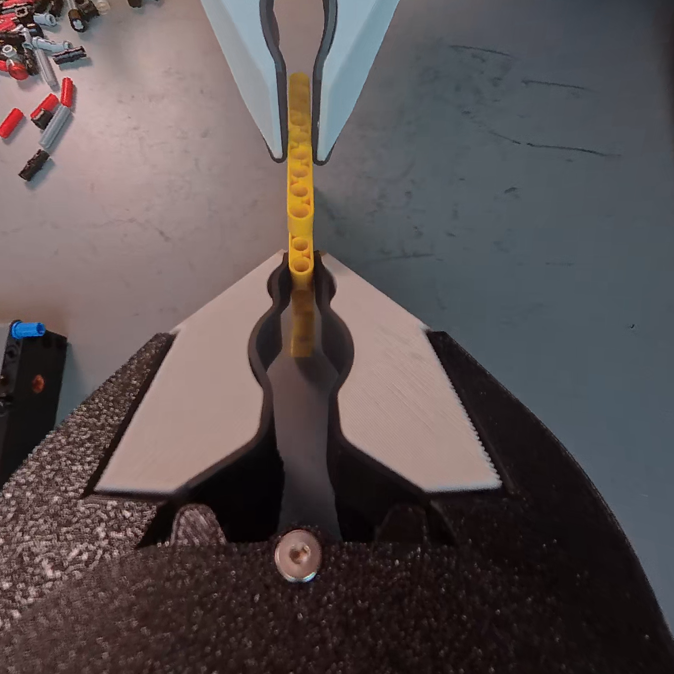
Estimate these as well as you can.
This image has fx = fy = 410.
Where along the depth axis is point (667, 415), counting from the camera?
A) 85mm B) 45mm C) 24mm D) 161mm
D
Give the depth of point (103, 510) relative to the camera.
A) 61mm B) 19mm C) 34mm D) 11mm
A
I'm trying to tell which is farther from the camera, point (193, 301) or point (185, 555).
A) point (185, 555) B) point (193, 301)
B
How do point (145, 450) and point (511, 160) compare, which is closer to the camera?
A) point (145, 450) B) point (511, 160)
A
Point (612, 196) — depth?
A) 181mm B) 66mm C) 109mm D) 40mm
A
